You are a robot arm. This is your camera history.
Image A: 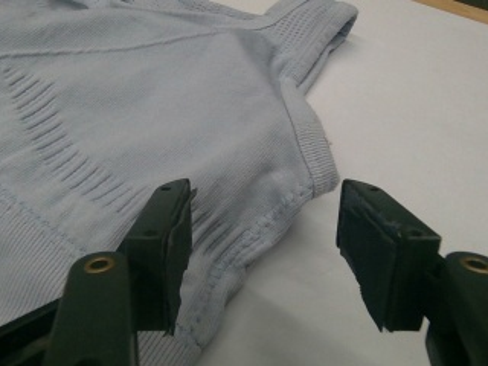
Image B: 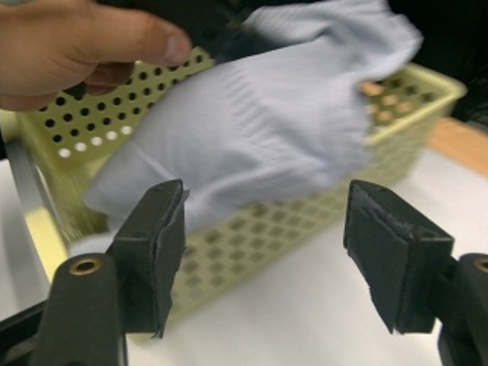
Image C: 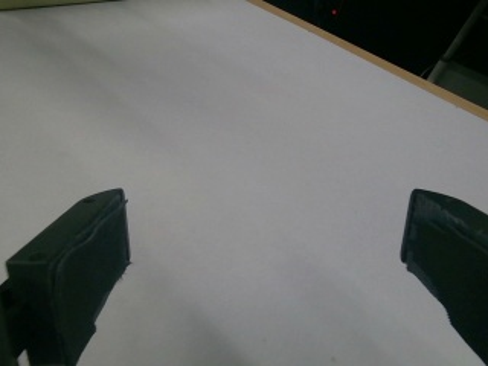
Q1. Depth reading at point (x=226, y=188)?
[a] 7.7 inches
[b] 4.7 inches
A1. [a]

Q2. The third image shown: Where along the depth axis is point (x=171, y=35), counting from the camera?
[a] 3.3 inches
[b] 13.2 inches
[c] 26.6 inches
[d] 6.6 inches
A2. [b]

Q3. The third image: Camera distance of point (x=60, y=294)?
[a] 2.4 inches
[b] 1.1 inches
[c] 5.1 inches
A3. [a]

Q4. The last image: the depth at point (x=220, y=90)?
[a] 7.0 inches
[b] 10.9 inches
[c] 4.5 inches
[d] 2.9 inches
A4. [b]

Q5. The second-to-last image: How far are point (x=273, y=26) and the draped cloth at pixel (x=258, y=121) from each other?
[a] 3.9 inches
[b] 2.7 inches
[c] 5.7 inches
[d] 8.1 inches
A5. [a]

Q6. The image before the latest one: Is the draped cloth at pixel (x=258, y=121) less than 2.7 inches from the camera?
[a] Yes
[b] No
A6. [b]

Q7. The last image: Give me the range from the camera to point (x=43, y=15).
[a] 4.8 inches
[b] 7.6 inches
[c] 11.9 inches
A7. [c]

